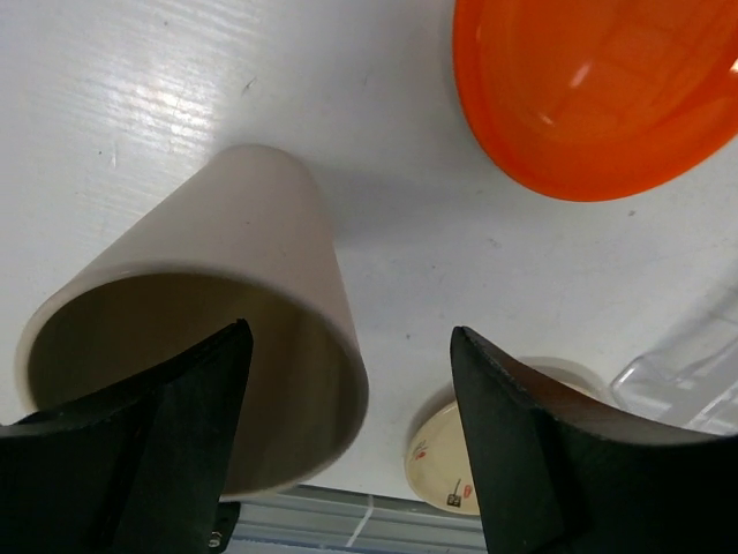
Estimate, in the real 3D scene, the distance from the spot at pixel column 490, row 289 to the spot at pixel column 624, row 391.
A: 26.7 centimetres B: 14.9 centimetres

B

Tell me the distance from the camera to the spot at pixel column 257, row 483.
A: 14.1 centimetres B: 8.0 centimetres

A

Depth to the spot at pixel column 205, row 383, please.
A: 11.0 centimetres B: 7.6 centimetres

A

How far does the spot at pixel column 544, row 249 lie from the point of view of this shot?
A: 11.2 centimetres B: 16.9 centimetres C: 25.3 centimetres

C

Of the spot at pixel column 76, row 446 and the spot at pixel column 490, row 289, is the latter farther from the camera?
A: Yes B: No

A

